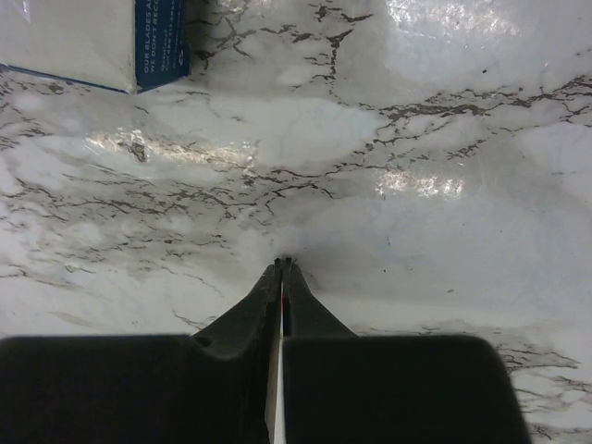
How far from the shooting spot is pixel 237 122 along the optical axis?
0.124 meters

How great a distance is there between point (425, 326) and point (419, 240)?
0.045 meters

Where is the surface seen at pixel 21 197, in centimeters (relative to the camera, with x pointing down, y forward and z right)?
(-1.1, 14.6, -11.2)

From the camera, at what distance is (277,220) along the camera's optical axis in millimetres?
141

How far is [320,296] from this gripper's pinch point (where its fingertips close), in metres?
0.021

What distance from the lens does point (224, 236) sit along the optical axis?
0.146 meters

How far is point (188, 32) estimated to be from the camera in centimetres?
11.2

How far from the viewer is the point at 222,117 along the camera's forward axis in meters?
0.123

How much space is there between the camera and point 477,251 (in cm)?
14.0

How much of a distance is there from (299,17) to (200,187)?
0.221 ft

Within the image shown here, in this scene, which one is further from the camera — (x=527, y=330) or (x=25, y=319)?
(x=25, y=319)

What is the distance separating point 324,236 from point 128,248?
0.083m

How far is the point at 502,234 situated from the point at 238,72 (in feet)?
0.365

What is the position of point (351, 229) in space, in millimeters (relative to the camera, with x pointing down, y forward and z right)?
(2, 140, 20)

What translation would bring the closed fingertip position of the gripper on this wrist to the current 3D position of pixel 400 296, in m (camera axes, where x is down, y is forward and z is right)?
(0.011, 0.004, 0.049)

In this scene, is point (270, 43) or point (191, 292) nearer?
point (270, 43)

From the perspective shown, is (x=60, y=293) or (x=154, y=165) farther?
(x=60, y=293)

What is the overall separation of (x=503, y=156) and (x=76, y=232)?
16.8 centimetres

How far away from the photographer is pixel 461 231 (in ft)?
0.448

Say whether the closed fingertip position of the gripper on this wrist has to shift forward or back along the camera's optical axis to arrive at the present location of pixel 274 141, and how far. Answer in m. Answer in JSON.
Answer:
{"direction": "back", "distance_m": 0.023}

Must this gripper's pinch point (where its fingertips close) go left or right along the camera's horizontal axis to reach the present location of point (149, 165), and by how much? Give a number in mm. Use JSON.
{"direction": "left", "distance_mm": 49}

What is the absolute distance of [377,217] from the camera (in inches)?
5.38

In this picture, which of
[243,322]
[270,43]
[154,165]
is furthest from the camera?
[154,165]

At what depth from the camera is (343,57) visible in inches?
4.40

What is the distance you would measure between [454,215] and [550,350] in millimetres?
85

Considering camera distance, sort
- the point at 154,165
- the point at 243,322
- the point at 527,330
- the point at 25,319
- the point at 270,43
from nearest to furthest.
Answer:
1. the point at 243,322
2. the point at 270,43
3. the point at 154,165
4. the point at 527,330
5. the point at 25,319

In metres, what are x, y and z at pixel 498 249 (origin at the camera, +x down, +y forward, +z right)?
(0.010, 0.139, 0.077)
